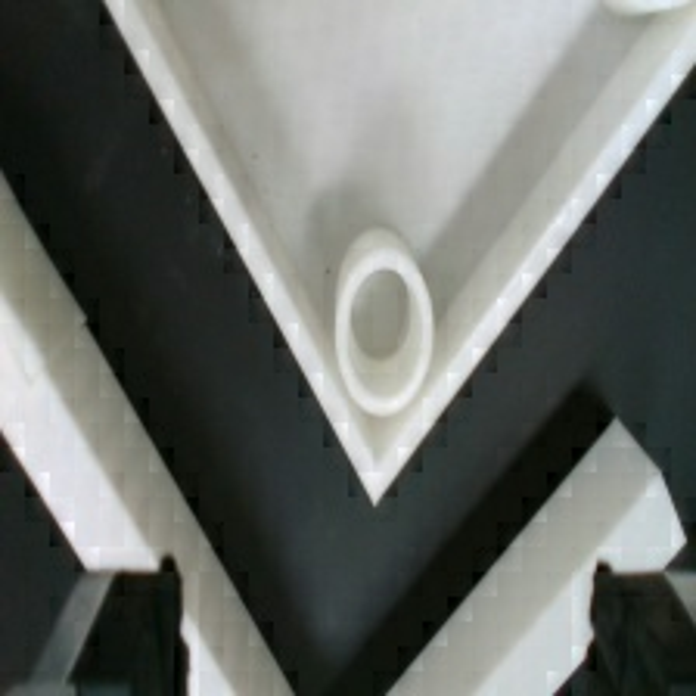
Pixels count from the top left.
<question>Calculate the distance from the spot at pixel (197, 191) to the spot at pixel (669, 32). Give it in centimetres.</question>
<answer>~16.4 centimeters</answer>
<question>depth from camera for the panel located at (281, 141)
Give it in centimetres.</question>
<answer>~17.7 centimeters</answer>
<question>Please tell me the depth of the spot at pixel (669, 32) as seen from the camera. Give it in centimetres.</question>
<answer>~16.1 centimeters</answer>
<question>Depth estimate for the round socket located at (383, 321), please. Give it in centimetres.</question>
<answer>~19.0 centimeters</answer>
<question>What depth does the camera see the spot at pixel (107, 424) at, in centimetres?</question>
<answer>~17.5 centimeters</answer>
